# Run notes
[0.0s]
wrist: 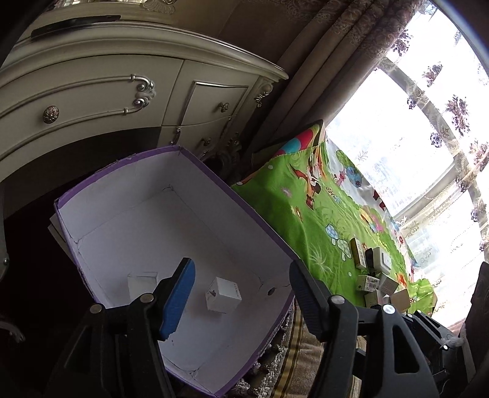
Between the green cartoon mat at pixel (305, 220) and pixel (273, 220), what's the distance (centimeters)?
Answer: 9.3 centimetres
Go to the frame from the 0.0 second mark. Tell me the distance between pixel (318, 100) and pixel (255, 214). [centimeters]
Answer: 46.8 centimetres
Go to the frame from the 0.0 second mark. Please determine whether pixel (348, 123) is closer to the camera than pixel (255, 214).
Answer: No
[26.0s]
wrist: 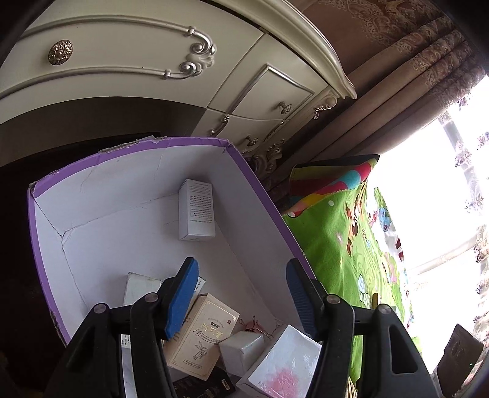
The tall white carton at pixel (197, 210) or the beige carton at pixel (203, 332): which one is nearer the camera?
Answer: The beige carton
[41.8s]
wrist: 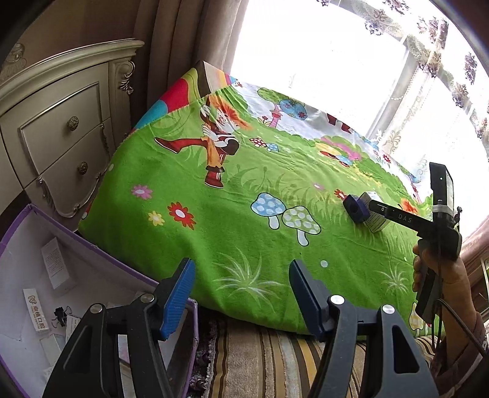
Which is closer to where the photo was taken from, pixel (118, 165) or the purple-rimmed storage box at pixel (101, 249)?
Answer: The purple-rimmed storage box at pixel (101, 249)
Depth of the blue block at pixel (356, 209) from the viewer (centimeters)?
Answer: 27.8 centimetres
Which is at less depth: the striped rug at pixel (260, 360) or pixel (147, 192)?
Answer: The striped rug at pixel (260, 360)
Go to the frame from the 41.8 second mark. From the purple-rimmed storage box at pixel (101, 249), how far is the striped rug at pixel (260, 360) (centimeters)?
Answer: 18.4 centimetres
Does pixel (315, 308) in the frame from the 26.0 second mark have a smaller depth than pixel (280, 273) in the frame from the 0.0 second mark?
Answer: Yes
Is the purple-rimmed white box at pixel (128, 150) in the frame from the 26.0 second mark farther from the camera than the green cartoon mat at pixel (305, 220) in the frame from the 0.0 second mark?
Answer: No
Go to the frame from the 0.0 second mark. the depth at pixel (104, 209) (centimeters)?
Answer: 25.5 centimetres
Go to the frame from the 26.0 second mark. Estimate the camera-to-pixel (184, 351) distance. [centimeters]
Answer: 15.0 centimetres
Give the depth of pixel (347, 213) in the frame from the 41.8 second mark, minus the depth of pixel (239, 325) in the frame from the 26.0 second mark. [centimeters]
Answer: 4.4 centimetres
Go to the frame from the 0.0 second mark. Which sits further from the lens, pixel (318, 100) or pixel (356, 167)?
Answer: Pixel (356, 167)
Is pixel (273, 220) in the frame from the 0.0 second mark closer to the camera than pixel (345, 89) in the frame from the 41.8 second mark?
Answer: Yes
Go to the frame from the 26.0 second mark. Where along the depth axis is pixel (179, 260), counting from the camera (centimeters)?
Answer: 24.3 centimetres
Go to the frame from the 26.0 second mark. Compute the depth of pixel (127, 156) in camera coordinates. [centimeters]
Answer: 15.3 centimetres
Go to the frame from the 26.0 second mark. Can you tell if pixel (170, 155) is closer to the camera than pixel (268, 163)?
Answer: Yes
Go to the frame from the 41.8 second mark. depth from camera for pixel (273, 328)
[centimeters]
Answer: 16.2 centimetres
